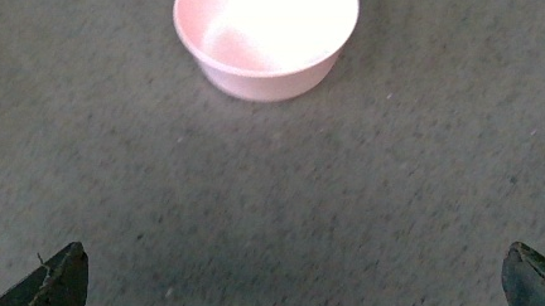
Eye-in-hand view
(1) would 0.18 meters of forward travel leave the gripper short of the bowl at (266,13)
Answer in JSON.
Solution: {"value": true}
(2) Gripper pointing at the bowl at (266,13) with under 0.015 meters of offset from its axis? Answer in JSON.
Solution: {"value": false}
